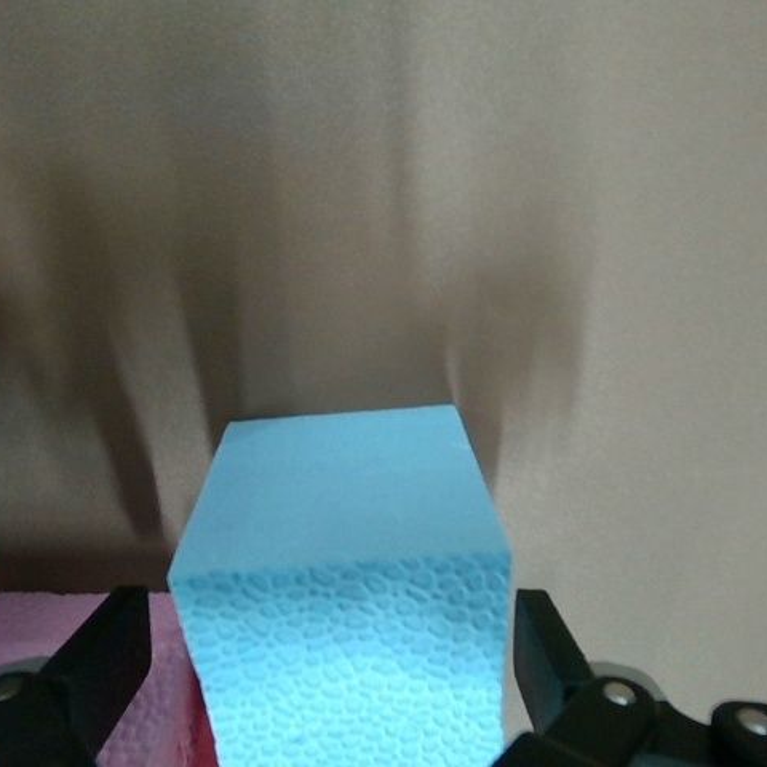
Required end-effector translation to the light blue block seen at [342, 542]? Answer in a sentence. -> Go 0.005 m to the right, 0.039 m up and 0.049 m back.
